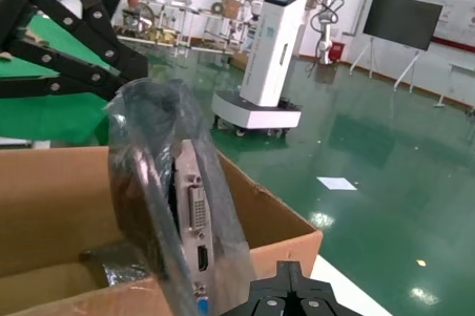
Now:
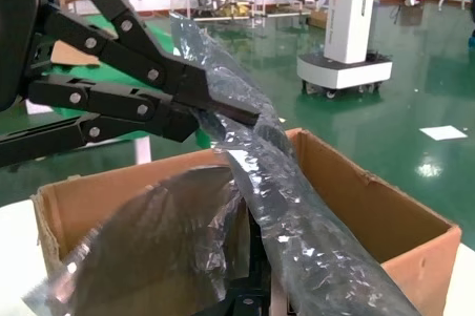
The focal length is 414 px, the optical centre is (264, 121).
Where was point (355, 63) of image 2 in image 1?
[268, 107]
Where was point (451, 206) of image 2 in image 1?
[333, 248]
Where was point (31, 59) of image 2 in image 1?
[19, 22]
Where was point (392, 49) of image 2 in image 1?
[303, 101]
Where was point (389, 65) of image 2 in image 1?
[298, 114]
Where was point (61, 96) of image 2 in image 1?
[35, 54]
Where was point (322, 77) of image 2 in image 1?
[234, 114]
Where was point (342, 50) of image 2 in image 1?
[257, 93]
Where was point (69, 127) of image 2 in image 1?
[35, 80]
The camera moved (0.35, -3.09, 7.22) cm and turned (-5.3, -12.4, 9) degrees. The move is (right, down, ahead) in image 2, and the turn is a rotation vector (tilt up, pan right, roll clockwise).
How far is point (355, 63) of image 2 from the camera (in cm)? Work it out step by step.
Same point in image 1: (268, 107)
Lens distortion: small
Corrected for the turn = (268, 107) rotated by (5.3, 12.4, -9) degrees = (354, 60)
Parallax in y = 60 - 63 = -3 px, too small to triangulate
Estimated depth ~ 315.5 cm
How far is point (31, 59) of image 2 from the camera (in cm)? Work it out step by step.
Same point in image 1: (19, 22)
Lens distortion: small
Corrected for the turn = (19, 22) rotated by (5.3, 12.4, -9) degrees = (110, 23)
Parallax in x = 110 - 31 = 79 px
Pixels from centre = 110 - 264 = -154 px
Depth = (focal length * move right - pixels from centre * move ahead) / parallax = (414 * 0.35 - (-154) * 7.22) / 79 = (144.9 - (-1111.88)) / 79 = 1256.78 / 79 = 15.9 cm
